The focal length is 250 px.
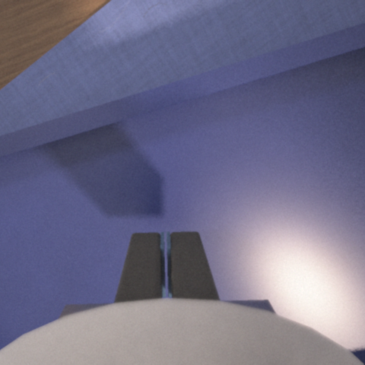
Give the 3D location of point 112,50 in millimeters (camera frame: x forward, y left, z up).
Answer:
(116, 33, 61)

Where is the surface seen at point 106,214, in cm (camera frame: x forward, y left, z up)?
(13.5, 4.1, -1.7)

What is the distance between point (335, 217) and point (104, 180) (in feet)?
0.41

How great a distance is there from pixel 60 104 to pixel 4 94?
2.7cm

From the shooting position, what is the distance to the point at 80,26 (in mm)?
113

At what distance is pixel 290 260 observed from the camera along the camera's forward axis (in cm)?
15.1

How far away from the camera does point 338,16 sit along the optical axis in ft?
0.39

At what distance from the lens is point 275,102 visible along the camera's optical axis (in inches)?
4.93

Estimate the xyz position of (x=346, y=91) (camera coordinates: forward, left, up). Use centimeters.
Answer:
(12.6, -7.7, 4.3)

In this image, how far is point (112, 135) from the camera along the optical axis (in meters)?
0.12

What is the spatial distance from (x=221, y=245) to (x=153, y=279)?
0.07m

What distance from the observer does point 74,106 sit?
0.12 m

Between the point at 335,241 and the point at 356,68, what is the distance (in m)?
0.09

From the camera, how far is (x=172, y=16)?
115mm

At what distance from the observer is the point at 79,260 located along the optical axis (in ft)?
0.47

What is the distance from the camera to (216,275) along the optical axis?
150mm
